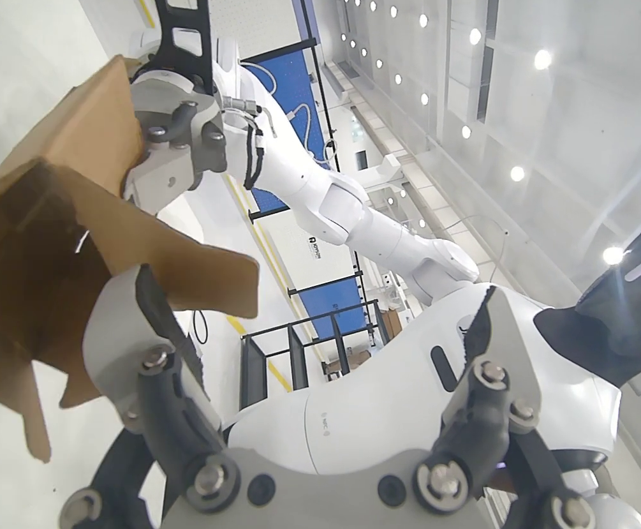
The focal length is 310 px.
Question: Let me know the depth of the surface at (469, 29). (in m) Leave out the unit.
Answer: 4.098

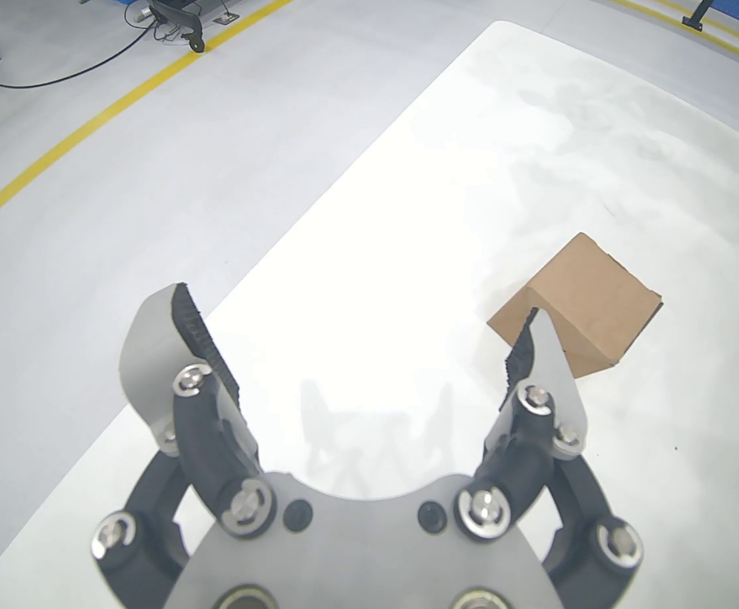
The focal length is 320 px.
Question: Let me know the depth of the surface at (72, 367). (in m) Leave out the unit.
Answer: 0.878

